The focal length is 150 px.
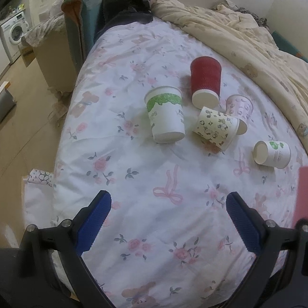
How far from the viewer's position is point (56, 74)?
23.10 inches

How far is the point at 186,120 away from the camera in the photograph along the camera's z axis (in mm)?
291

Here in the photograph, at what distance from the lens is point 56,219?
0.560 feet

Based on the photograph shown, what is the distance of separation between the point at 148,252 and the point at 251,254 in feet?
0.656

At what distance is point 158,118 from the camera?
0.225 meters

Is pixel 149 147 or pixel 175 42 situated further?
pixel 175 42

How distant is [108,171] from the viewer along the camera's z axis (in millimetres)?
224

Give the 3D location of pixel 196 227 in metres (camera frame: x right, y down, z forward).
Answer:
(0.067, 0.120, 0.209)

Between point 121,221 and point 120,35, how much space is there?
54.1 cm

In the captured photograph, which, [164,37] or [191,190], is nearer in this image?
[191,190]

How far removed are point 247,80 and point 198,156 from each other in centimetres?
39.3

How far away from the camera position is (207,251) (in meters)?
0.190

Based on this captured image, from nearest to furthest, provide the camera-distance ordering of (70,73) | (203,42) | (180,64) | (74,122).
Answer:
(74,122) < (180,64) < (203,42) < (70,73)

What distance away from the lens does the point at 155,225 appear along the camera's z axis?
0.662 ft

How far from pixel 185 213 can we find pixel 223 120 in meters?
0.170

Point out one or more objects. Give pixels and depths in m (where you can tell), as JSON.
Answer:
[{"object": "washing machine", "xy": [17, 29]}, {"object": "bed", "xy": [143, 213], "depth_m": 0.207}, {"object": "cream quilt", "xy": [273, 59], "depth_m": 0.479}, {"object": "tan floor", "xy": [13, 142]}]

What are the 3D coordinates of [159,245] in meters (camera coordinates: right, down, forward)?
(0.005, 0.136, 0.188)

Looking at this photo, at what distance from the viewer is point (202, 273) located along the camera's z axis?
16.9 centimetres
